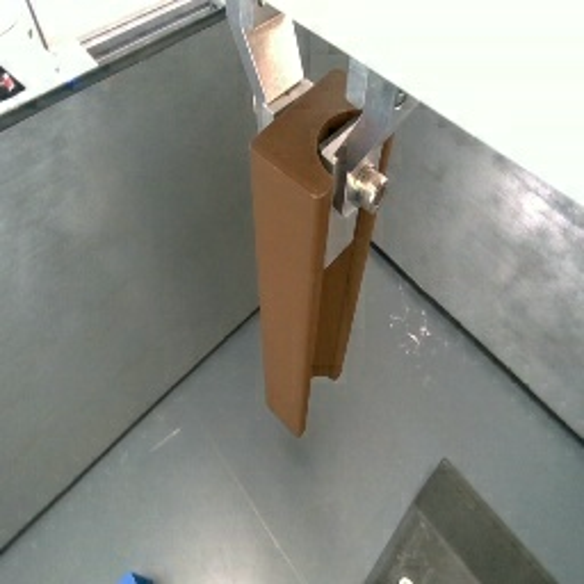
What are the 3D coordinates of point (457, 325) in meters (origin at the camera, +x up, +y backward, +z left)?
(-0.025, -0.389, -0.188)

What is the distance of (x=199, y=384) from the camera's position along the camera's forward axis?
355 mm

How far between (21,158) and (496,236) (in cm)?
43.1

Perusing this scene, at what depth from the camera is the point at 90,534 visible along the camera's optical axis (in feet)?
0.96

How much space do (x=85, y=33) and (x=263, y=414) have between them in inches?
25.81

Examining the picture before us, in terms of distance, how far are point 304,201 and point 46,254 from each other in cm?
26.0

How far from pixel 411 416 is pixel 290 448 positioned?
0.391 ft

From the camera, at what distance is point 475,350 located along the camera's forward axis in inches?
14.78

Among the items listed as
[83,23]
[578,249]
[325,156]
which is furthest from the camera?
[83,23]

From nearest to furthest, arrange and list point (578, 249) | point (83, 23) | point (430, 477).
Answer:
point (430, 477)
point (578, 249)
point (83, 23)

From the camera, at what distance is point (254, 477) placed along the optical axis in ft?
1.04

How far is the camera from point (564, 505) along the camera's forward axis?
0.31 metres

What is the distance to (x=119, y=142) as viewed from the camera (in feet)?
1.01

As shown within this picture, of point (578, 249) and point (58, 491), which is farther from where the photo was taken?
point (578, 249)

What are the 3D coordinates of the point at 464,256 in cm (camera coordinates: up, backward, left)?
(3.0, -37.7, -19.0)

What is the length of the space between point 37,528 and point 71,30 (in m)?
0.66

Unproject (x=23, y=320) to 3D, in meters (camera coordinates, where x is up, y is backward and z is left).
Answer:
(-0.016, -0.281, 0.208)

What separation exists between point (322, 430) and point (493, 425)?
0.541 feet

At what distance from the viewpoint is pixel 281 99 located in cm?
14.3

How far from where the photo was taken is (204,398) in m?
0.35

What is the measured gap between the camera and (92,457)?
1.021 feet

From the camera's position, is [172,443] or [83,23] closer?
[172,443]
